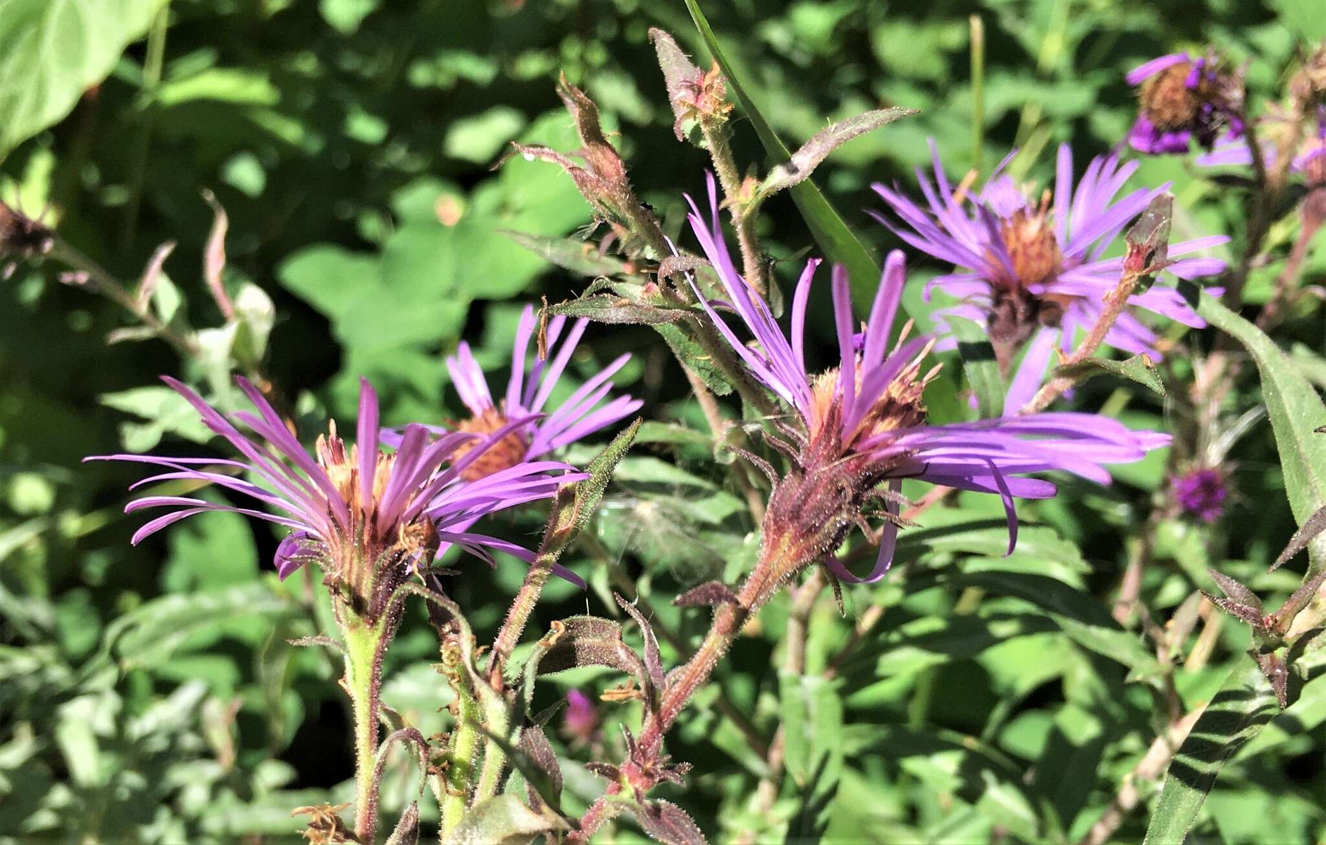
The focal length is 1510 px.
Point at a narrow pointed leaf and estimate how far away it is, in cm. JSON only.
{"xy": [826, 146], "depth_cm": 10.6}
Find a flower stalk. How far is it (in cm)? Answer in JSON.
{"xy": [365, 709], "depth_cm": 9.9}
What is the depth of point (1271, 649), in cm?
10.6
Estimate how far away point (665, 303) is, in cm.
10.4
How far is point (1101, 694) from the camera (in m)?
0.155
